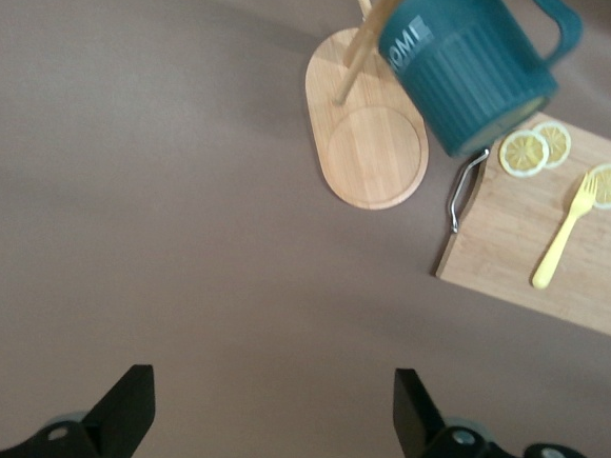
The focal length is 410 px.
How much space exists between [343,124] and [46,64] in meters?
0.358

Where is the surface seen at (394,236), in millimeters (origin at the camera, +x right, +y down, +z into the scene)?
(116, 10, 538)

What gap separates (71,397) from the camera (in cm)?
53.5

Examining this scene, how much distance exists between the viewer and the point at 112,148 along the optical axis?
1.623 feet

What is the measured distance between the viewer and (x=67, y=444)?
0.100m

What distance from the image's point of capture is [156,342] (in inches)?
20.99

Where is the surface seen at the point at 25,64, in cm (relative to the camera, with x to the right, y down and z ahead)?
(-32.8, -19.3, 47.4)

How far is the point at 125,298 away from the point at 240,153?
9.41 inches

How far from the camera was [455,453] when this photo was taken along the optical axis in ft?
0.321

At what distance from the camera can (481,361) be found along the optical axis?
0.573m

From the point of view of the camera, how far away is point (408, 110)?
1.658ft

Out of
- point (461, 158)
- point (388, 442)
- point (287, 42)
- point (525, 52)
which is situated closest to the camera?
point (525, 52)

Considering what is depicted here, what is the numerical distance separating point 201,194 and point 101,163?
0.414 ft

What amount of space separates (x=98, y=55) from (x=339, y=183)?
1.068 feet

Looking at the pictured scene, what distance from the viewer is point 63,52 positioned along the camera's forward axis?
0.475 metres

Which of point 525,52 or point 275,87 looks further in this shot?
point 275,87

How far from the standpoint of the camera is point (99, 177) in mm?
498

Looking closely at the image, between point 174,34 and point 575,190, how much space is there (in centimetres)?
53.7

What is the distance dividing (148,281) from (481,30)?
17.88 inches

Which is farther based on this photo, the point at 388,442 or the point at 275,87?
the point at 388,442

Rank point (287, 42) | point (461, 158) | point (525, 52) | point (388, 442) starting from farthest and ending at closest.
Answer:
point (388, 442) > point (461, 158) > point (287, 42) > point (525, 52)

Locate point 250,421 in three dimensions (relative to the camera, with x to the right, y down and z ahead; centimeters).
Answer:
(-7.7, 26.8, 55.9)

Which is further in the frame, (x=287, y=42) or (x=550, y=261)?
(x=550, y=261)
